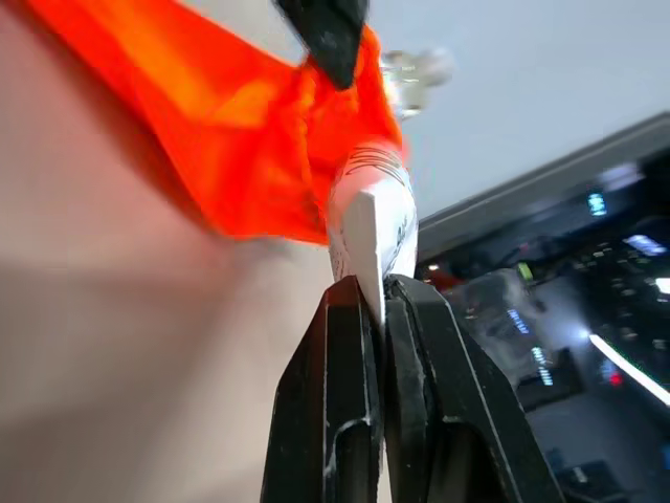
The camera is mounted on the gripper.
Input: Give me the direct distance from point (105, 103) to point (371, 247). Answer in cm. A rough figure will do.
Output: ~13 cm
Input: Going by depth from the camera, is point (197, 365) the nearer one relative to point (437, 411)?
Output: no
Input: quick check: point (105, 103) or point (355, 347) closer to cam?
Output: point (355, 347)
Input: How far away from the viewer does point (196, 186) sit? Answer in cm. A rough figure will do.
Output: ~17 cm
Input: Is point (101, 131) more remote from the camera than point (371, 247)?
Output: yes
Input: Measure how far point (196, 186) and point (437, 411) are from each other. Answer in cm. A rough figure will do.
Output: ~14 cm
